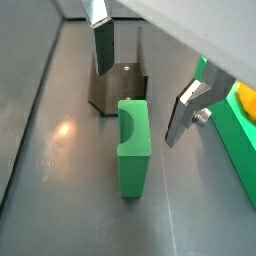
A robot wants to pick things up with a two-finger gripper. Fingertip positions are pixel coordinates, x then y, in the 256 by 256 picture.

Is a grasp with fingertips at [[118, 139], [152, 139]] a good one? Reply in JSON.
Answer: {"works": true}

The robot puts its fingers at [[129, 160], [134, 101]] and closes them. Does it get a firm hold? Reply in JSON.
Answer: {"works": false, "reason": "finger_hits_object"}

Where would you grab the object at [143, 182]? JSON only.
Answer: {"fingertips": [[110, 124], [156, 156]]}

